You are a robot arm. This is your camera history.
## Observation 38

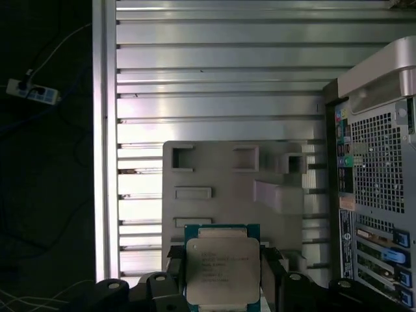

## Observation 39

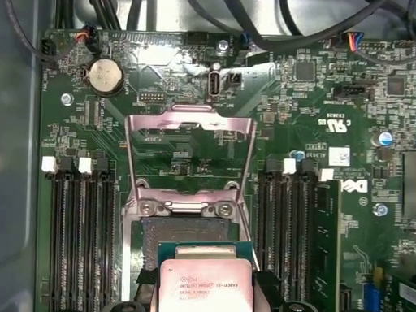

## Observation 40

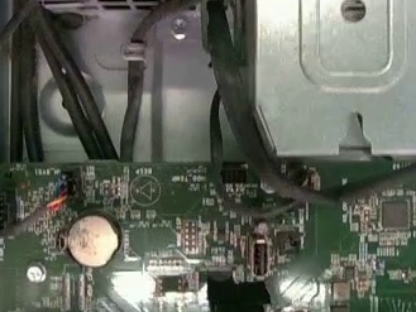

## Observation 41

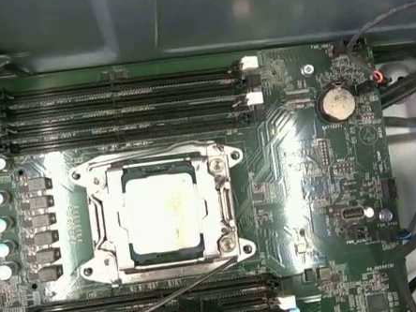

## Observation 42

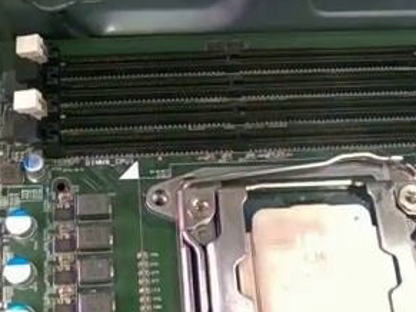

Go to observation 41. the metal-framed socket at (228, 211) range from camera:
218 millimetres
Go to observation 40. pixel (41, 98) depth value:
219 millimetres
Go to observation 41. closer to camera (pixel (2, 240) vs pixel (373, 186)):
pixel (2, 240)
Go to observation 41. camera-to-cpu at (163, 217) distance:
211 millimetres
